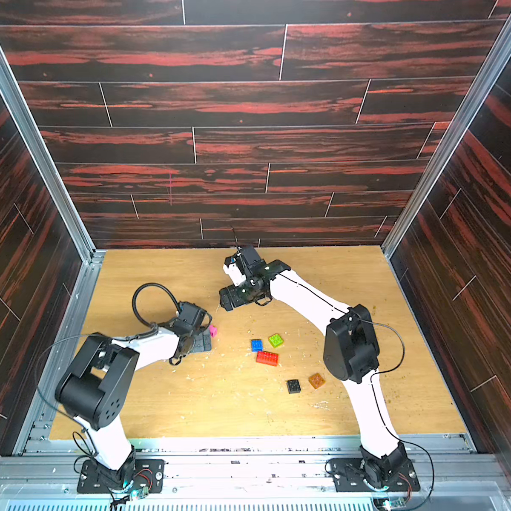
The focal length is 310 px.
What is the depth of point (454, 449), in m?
0.826
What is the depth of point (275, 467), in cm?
77.6
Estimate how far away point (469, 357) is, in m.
0.844
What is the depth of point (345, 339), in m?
0.570
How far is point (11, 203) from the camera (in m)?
0.824
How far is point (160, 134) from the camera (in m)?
0.882
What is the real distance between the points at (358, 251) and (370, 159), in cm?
38.0
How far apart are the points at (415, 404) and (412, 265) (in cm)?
47.6
